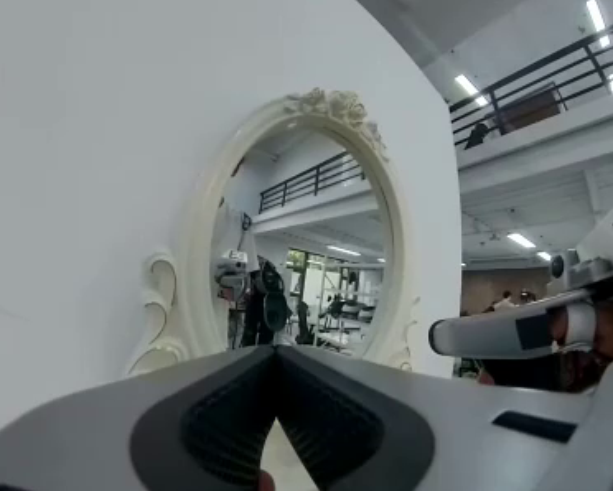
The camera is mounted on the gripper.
### For my depth test, please say which of the point at (x=249, y=183) and the point at (x=48, y=251) is the farther object.
the point at (x=249, y=183)

### What's the depth of the point at (x=93, y=61) in this frame (inches)?
11.1 inches

### How far away from the viewer does the point at (x=490, y=193) sit (inches)?
109.6 inches

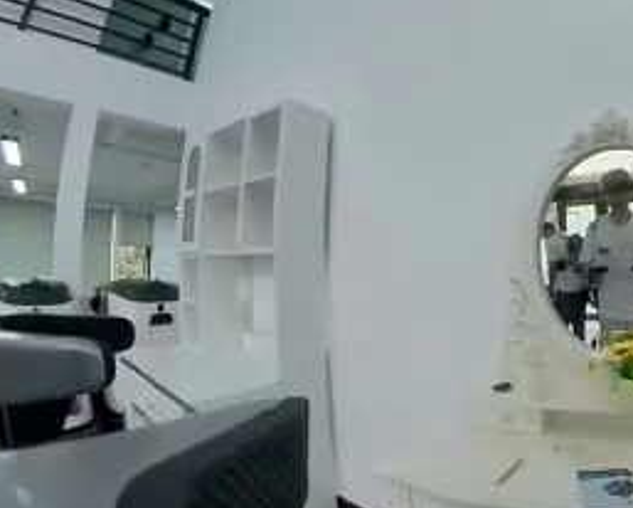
### For my depth test, please say which of the point at (x=609, y=339) and the point at (x=215, y=240) is the farther object.
the point at (x=215, y=240)

### What's the depth of the point at (x=343, y=97) in this frame (inches)?
67.8 inches

### How far away from the viewer does the point at (x=461, y=383) sit (inches)?
46.5 inches

